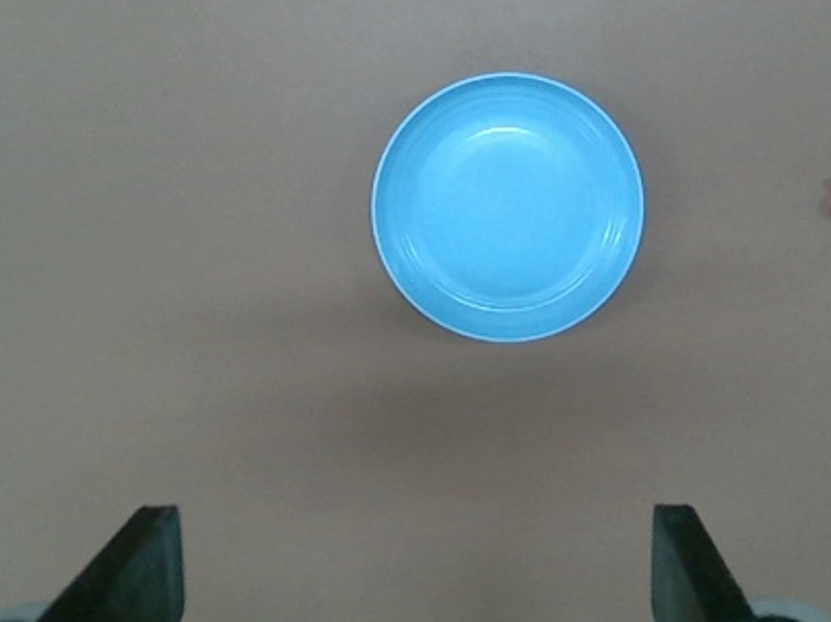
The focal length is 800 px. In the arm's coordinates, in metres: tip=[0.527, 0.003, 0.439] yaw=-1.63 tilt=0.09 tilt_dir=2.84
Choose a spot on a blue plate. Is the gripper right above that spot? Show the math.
Blue plate: pixel (508, 206)
Where the gripper would land: (469, 201)
Offset right in the picture ≈ 0.028 m
Offset up in the picture ≈ -0.004 m
Picture right, in the arm's axes = (cos(yaw), sin(yaw)) = (cos(-1.63), sin(-1.63)) = (-0.059, -0.998)
Picture up, in the arm's axes = (-sin(yaw), cos(yaw)) = (0.998, -0.059)
Move = offset right × picture right + offset up × picture up = 0.028 × (-0.059, -0.998) + (-0.004) × (0.998, -0.059) = (-0.006, -0.028) m
Goal = tip + move = (0.527, 0.003) + (-0.006, -0.028) = (0.521, -0.025) m
Length of the move = √((-0.006)² + (-0.028)²) = 0.029 m
Lined up (within 0.02 m)? 0.029 ≥ 0.02, so no
